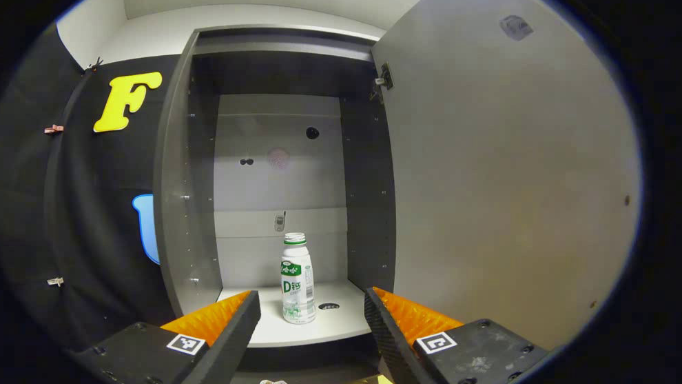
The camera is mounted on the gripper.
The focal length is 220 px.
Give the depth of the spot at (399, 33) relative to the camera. I'd estimate 29.6 cm.
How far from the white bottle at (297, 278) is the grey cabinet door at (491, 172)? I get 33.9 cm.
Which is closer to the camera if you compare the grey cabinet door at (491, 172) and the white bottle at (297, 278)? The grey cabinet door, by the look of it.
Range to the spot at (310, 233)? Roughly 57.5 cm from the viewpoint.
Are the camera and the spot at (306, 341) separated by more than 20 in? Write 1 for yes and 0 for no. 0
